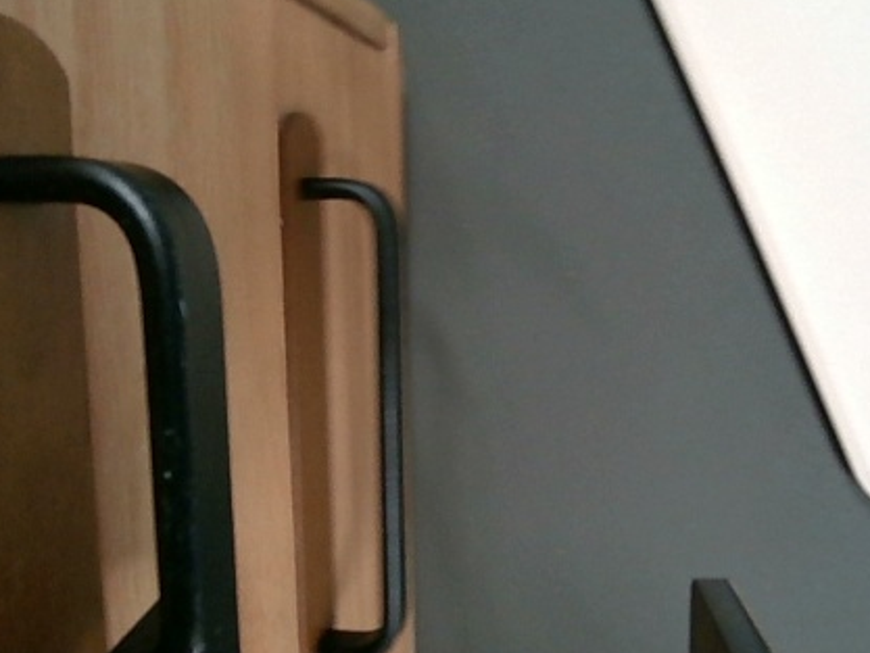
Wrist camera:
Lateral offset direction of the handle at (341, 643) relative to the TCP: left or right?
left
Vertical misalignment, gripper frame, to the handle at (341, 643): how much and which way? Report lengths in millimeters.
down: 77 mm
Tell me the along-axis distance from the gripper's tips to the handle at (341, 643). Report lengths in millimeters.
120 mm
